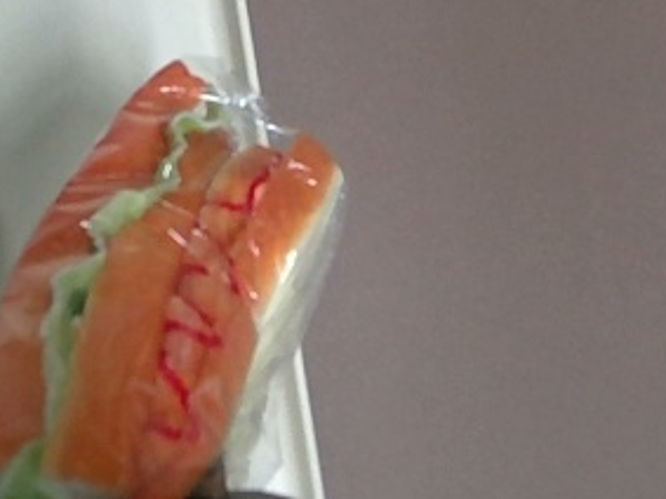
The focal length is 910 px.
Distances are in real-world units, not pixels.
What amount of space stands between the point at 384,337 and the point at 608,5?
0.485 feet

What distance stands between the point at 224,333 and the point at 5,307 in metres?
0.034

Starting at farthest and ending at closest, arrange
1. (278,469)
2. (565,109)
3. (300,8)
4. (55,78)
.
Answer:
1. (565,109)
2. (278,469)
3. (300,8)
4. (55,78)

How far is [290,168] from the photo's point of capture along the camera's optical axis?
15.2 cm

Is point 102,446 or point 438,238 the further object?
point 438,238

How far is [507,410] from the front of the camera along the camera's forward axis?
1.169ft

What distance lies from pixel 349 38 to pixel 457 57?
0.042m

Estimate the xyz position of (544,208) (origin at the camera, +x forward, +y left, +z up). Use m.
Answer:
(0.349, -0.076, 0.016)

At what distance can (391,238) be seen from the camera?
329mm

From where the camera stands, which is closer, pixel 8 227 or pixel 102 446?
pixel 102 446

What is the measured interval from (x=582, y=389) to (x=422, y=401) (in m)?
0.065

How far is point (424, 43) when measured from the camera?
32.2cm

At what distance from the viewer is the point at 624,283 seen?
14.43 inches

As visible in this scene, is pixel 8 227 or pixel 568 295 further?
pixel 568 295

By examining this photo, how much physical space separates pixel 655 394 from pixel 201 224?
0.933 feet

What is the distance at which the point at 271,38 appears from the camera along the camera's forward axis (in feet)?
0.989

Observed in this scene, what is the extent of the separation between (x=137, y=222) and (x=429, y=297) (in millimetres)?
211

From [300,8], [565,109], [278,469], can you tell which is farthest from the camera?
[565,109]

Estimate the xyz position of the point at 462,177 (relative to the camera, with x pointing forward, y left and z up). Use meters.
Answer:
(0.335, -0.045, 0.026)

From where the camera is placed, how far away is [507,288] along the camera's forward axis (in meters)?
0.349

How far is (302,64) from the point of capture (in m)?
0.307

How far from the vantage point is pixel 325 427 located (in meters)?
0.331

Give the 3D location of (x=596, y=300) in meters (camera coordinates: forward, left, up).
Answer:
(0.363, -0.096, -0.017)
